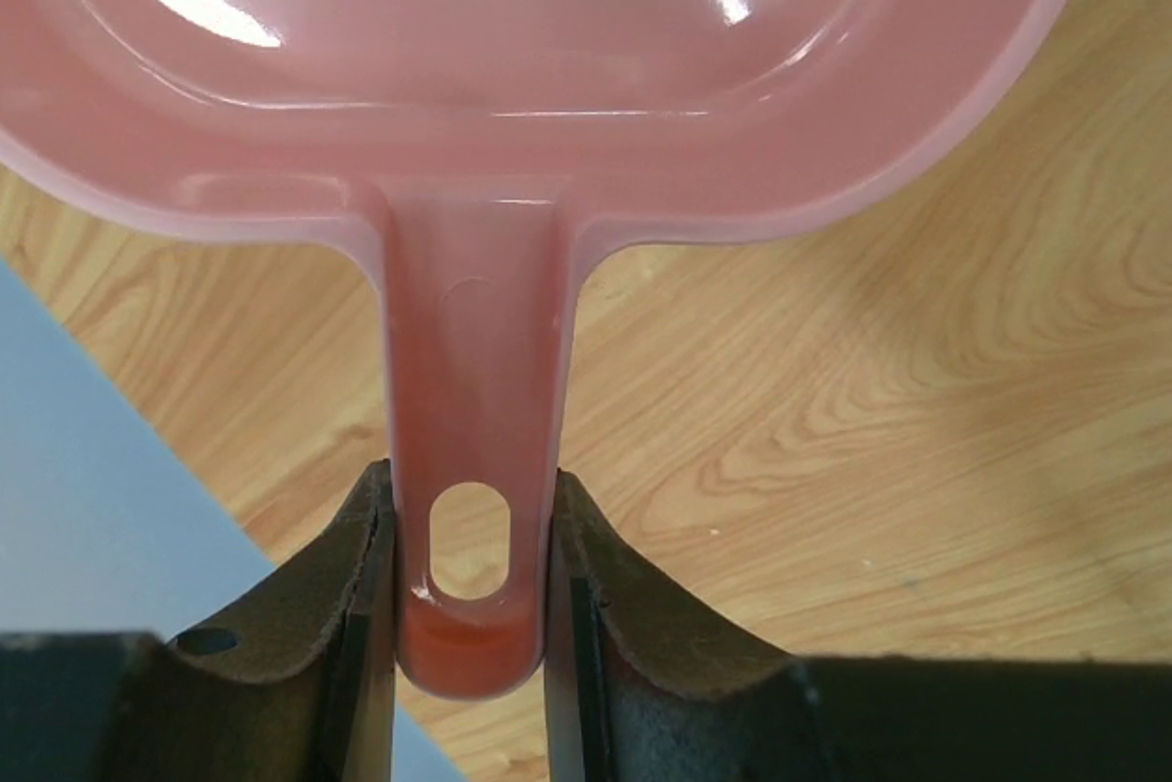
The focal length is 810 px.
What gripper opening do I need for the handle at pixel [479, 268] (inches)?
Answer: 0.9 inches or so.
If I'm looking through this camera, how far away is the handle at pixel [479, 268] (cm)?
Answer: Close to 10.6 centimeters.
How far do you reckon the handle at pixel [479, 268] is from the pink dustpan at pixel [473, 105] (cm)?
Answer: Estimated: 2.6 centimeters.
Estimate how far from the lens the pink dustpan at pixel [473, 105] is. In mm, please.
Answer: I'd say 114 millimeters.
